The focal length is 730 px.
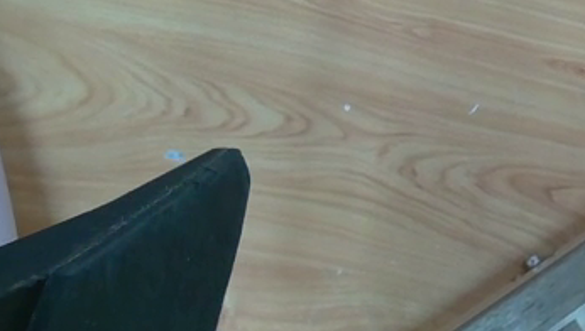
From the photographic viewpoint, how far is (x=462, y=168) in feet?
1.175

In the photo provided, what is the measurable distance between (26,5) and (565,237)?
28.1cm

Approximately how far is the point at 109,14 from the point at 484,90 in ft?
0.607

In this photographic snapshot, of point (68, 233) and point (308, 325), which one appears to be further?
point (308, 325)

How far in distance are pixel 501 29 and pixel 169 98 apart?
16.8 centimetres

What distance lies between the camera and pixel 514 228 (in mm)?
355

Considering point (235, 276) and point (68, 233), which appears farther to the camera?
point (235, 276)

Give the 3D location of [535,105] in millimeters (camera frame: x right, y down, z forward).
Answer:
(125, -30, 362)

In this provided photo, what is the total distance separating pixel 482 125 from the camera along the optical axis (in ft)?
1.183

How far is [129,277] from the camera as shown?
10.9 cm

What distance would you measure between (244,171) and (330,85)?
0.209 meters

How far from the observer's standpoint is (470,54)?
364mm

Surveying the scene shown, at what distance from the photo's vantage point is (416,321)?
1.149ft

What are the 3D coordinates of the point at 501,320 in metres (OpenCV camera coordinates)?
(0.094, 0.070, 0.326)

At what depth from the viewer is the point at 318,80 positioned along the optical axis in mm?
362

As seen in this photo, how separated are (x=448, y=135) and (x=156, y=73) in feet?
0.469

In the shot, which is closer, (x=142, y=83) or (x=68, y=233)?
(x=68, y=233)

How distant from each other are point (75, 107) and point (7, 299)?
287 mm

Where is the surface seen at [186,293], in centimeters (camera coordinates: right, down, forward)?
(-1.6, 2.1, 12.9)

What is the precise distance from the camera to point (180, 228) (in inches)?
4.95

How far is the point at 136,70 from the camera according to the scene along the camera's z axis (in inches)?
14.26
